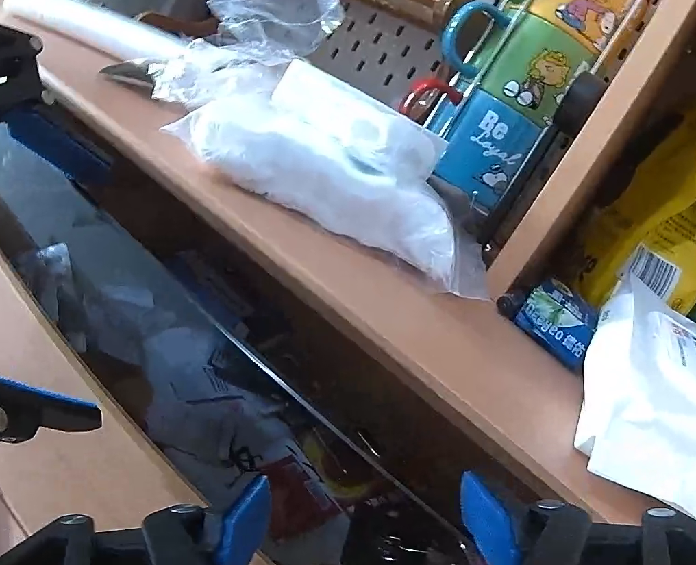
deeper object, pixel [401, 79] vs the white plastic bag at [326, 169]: pixel [401, 79]
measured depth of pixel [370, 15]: 55.3 cm
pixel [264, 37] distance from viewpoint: 30.2 cm
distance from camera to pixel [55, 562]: 6.8 cm
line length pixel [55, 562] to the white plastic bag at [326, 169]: 20.2 cm
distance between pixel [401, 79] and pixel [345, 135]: 33.9 cm
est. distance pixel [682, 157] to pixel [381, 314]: 28.4 cm
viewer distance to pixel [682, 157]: 31.6 cm
